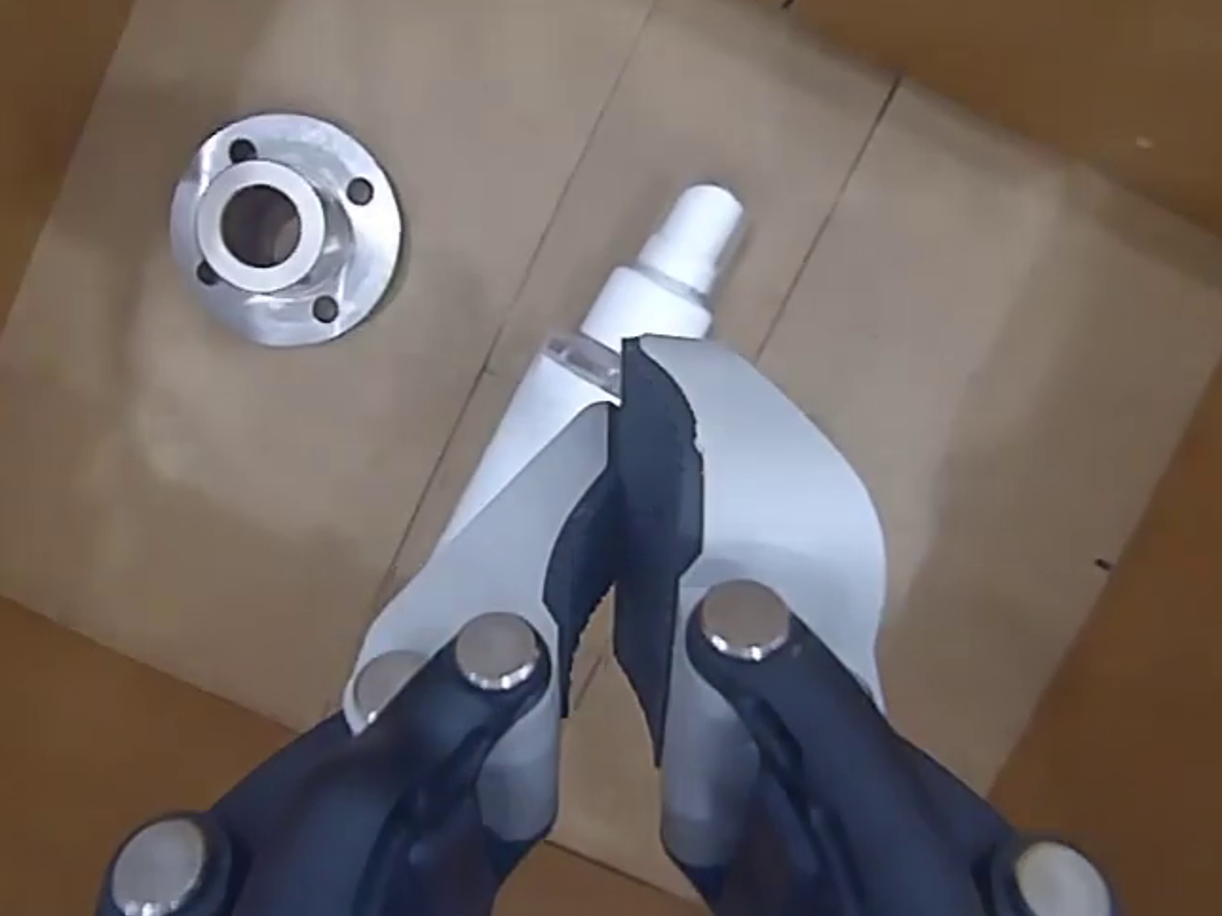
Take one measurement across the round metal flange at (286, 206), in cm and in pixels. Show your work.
Real size ≈ 5.6 cm
Opposite edges: (286, 113), (286, 344)
Apparent size = 344 - 113 = 231 px
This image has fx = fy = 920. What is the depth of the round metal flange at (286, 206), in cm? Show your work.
Distance = focal length · real size / apparent size = 920 · 5.6 / 231 = 22.3 cm
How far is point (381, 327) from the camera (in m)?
0.233
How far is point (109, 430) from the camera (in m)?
0.235
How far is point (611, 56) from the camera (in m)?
0.225
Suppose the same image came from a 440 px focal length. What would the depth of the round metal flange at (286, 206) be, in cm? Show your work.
Distance = focal length · real size / apparent size = 440 · 5.6 / 231 = 10.7 cm
